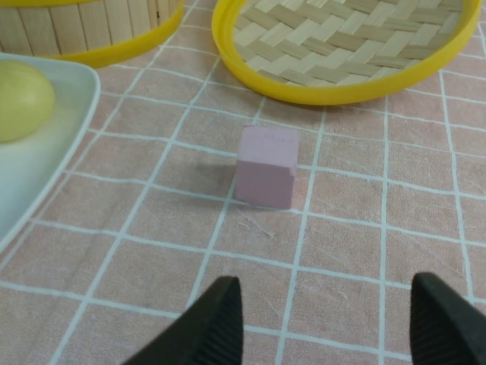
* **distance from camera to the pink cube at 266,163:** 0.26m.
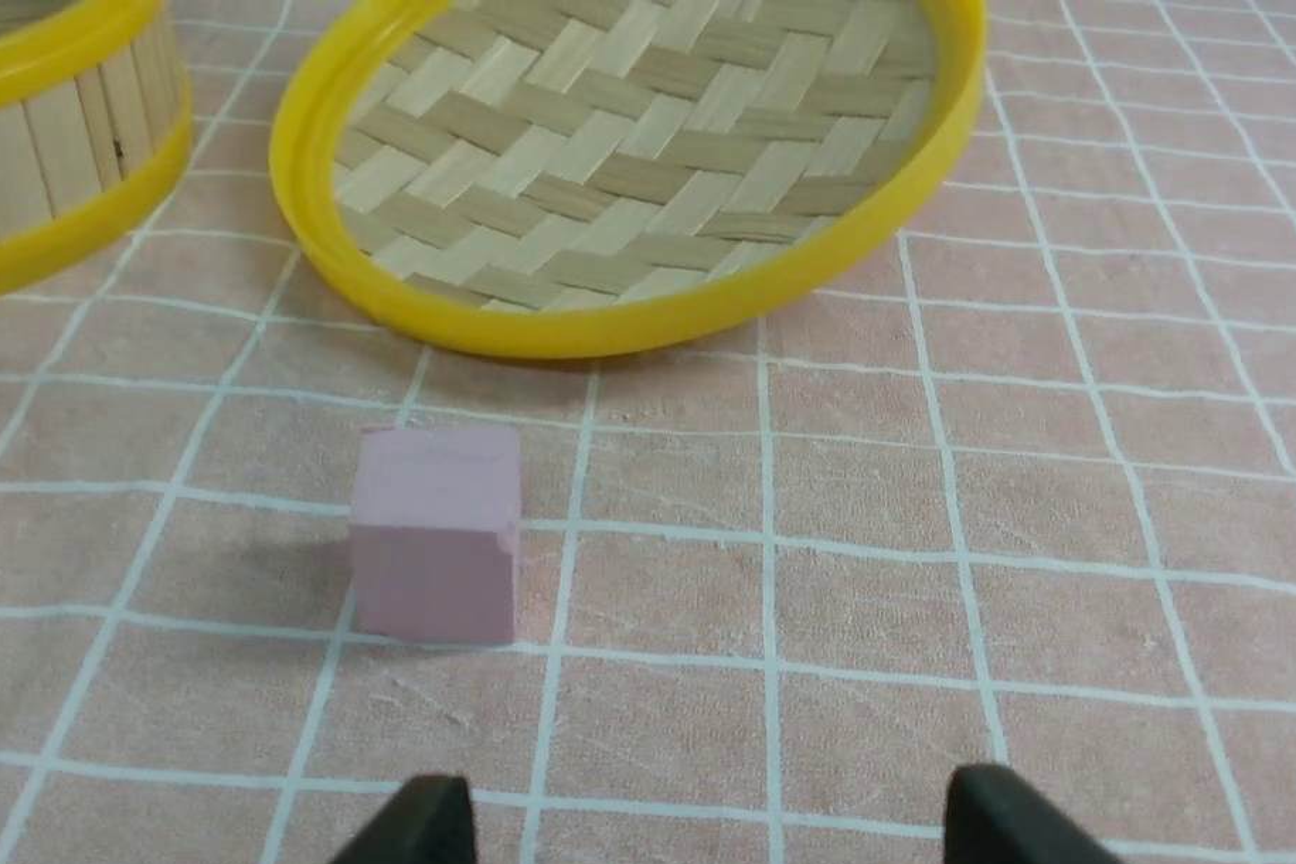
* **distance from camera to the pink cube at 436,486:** 0.27m.
